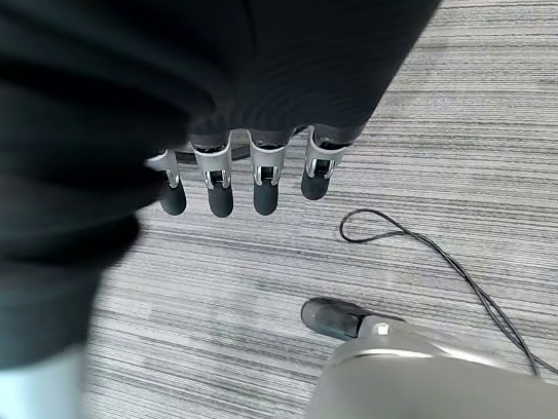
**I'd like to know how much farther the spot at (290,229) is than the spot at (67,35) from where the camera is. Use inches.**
23.5 inches

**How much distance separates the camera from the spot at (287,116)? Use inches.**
3.3 inches

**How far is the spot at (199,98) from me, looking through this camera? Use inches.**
2.7 inches

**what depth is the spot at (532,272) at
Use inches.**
23.1 inches

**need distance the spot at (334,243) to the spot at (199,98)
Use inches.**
22.9 inches

